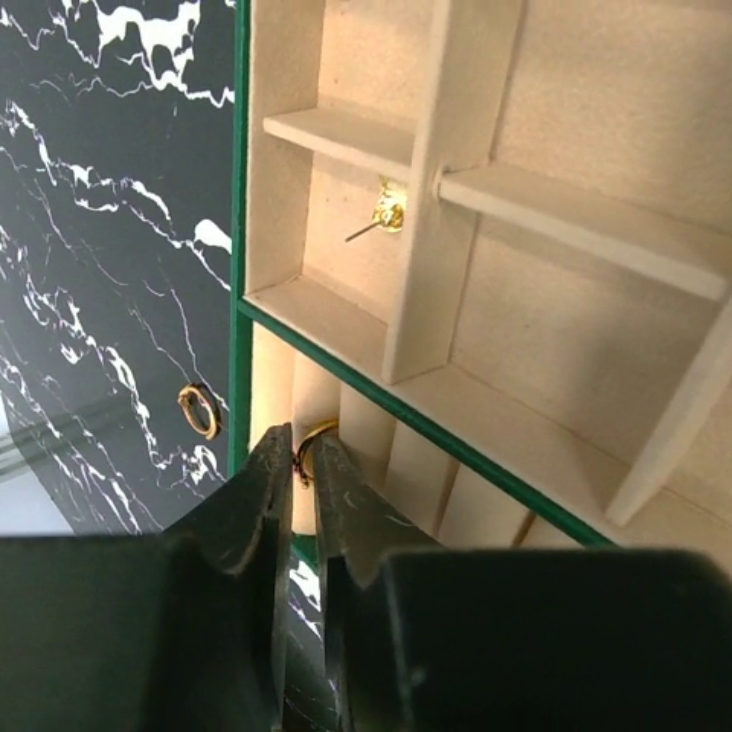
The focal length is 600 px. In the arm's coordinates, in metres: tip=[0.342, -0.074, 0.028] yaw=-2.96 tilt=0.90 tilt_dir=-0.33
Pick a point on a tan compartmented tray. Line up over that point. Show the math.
Tan compartmented tray: pixel (583, 298)
Going straight down, the gripper lands at: (308, 448)
Offset right in the image: about 0.052 m
Offset up in the image: about 0.051 m
Image right, in the arm's axes = (cos(yaw), sin(yaw)) = (cos(-2.96), sin(-2.96)) = (-0.984, -0.181)
Image up, in the arm's axes = (-sin(yaw), cos(yaw)) = (0.181, -0.984)
Move = offset right * image right + offset up * image up = 0.052 * (-0.984, -0.181) + 0.051 * (0.181, -0.984) = (-0.042, -0.060) m
Goal = tip + move = (0.342, -0.074) + (-0.042, -0.060) = (0.300, -0.134) m
Distance to move = sqrt((-0.042)^2 + (-0.060)^2) = 0.073 m
Lined up before moving (within 0.02 m)? 0.073 >= 0.02, so no
